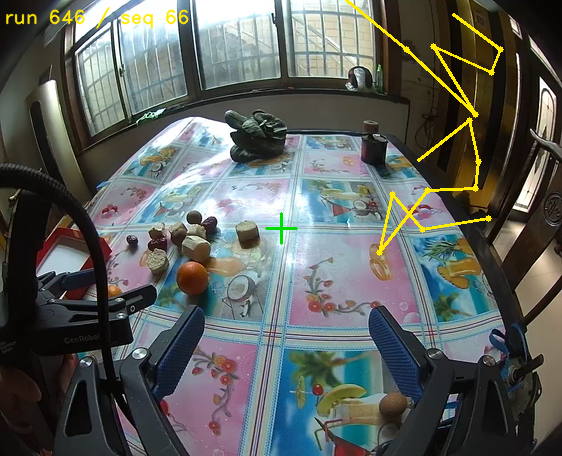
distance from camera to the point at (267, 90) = 40.5 inches.
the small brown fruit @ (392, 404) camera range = 4.4 inches.
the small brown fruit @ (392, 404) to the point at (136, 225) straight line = 16.9 inches.
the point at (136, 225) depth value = 12.7 inches.
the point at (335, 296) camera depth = 8.0 inches.
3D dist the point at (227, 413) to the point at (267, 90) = 55.2 inches.
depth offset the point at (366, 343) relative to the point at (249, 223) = -4.3 inches.
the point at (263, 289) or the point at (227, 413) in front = The point at (227, 413).
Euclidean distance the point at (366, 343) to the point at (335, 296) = 2.2 inches.
